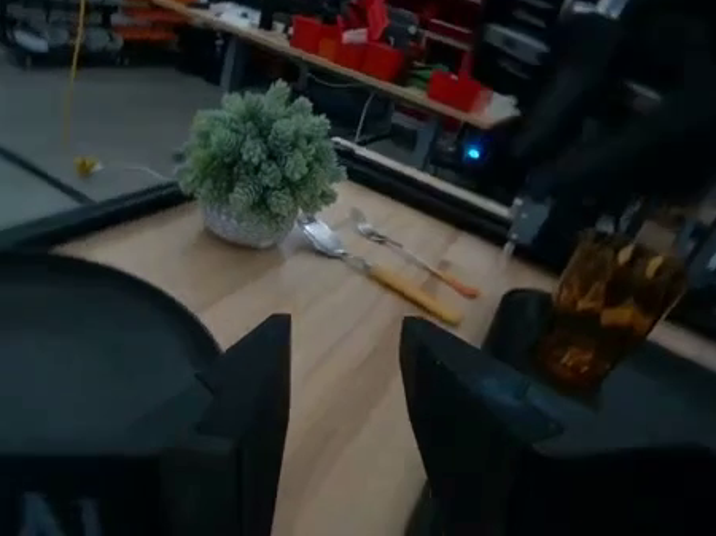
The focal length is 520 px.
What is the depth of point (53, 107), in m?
3.102
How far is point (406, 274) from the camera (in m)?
0.534
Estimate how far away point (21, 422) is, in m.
0.264
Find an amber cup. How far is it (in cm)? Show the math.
Pixel: (622, 287)
Edge pixels: (571, 387), (641, 247)
Apparent size = √((641 − 571)² + (387 − 247)²) = 157 px
True size ≈ 12.8 cm
Distance from the camera = focal length × true size / apparent size = 520 × 12.8 / 157 = 42.4 cm
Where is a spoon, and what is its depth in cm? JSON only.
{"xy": [325, 240], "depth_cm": 52.6}
